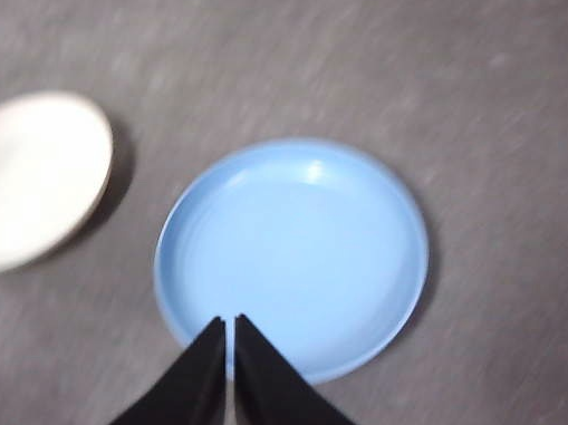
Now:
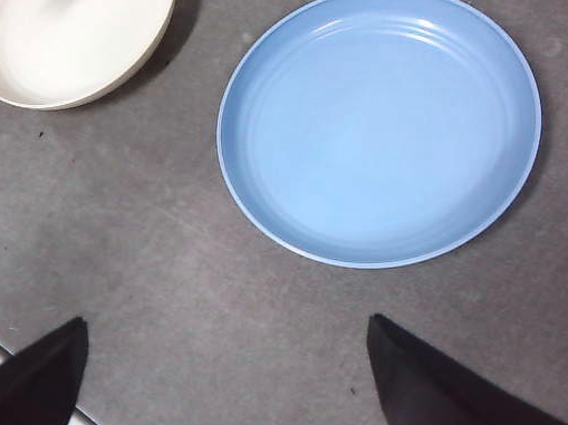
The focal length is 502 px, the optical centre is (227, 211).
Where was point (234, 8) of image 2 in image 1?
[166, 165]
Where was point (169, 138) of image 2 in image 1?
[114, 282]
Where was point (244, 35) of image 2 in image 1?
[173, 189]
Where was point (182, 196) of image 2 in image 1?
[129, 335]
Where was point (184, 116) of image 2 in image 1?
[127, 260]
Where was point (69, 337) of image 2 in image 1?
on the gripper
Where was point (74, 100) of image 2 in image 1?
[23, 259]
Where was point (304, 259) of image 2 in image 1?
hidden
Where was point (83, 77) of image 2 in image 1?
[32, 234]
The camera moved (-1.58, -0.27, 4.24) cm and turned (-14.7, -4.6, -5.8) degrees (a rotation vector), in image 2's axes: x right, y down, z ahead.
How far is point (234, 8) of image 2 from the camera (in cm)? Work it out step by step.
Same point in image 1: (166, 165)
Lens distortion: small
Without the rotation = (166, 165) rotated by (14.7, 4.6, 5.8) degrees = (216, 25)
Disparity in x = 216 − 234 = -18 px
Pixels from centre = 216 − 227 = -11 px
Depth = (focal length × move right − pixels from centre × move ahead) ÷ disparity = (502 × (-1.58) − (-11) × 4.24) ÷ (-18) = (-793.16 − (-46.64)) ÷ (-18) = -746.52 ÷ (-18) = 41.5 cm
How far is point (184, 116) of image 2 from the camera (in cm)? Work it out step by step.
Same point in image 1: (127, 260)
Lens distortion: small
Without the rotation = (127, 260) rotated by (14.7, 4.6, 5.8) degrees = (170, 122)
Disparity in x = 170 − 184 = -14 px
Pixels from centre = 170 − 227 = -57 px
Depth = (focal length × move right − pixels from centre × move ahead) ÷ disparity = (502 × (-1.58) − (-57) × 4.24) ÷ (-14) = (-793.16 − (-241.68)) ÷ (-14) = -551.48 ÷ (-14) = 39.4 cm
